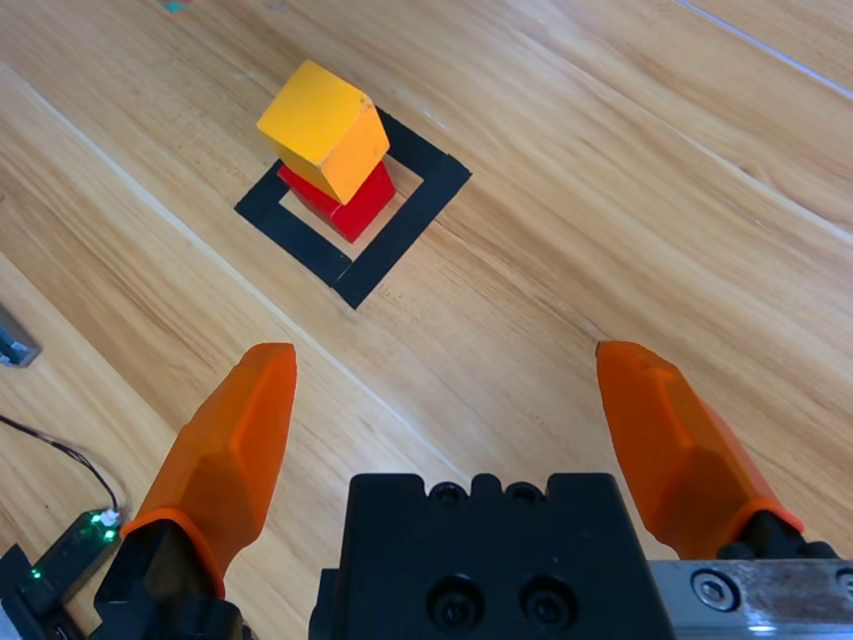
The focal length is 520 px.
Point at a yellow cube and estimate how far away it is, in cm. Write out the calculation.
Pixel: (321, 123)
Endpoints: (278, 95), (374, 167)
Size in the image = √((374 − 278)² + (167 − 95)²) = 120 px
Physical size ≈ 5.3 cm
Depth = focal length × physical size ÷ size in the image = 520 × 5.3 ÷ 120 = 23.0 cm
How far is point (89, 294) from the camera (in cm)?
32.0
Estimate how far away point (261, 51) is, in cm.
33.4
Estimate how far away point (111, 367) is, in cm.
30.9
